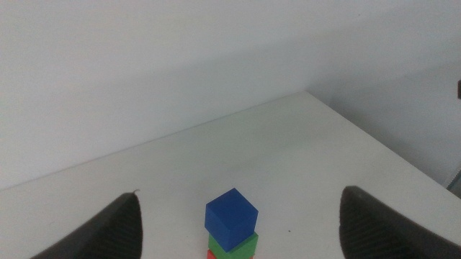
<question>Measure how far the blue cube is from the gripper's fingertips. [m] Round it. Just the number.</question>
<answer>0.33</answer>
